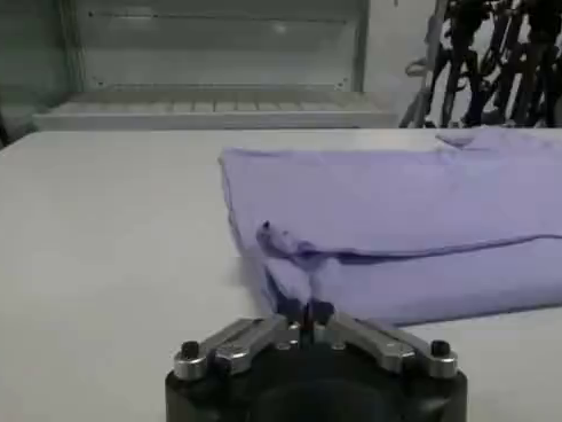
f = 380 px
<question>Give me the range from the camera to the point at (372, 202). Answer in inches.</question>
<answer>roughly 14.4 in</answer>
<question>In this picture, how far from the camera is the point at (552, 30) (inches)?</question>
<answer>roughly 44.4 in</answer>
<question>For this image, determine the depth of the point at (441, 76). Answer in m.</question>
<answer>roughly 1.176 m</answer>
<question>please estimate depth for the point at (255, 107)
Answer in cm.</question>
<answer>roughly 104.0 cm</answer>
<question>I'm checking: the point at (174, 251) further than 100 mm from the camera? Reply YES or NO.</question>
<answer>YES</answer>
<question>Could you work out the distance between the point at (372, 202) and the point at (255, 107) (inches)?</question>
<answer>roughly 29.3 in</answer>
